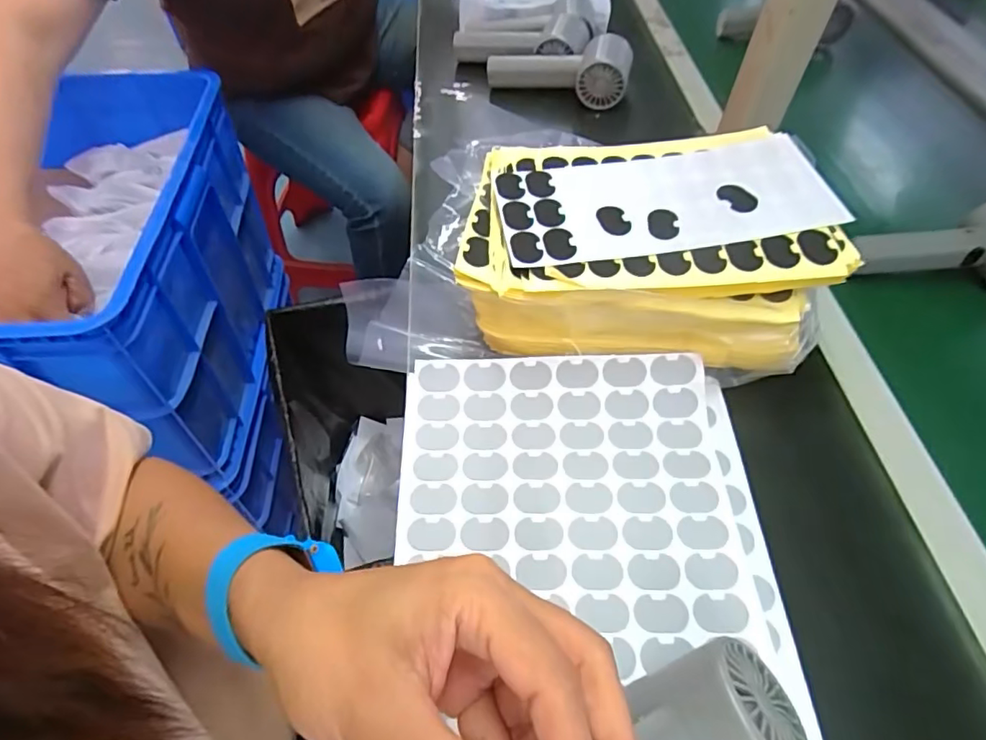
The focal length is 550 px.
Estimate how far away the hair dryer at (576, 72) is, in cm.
62.6
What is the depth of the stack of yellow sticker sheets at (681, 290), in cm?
40.8
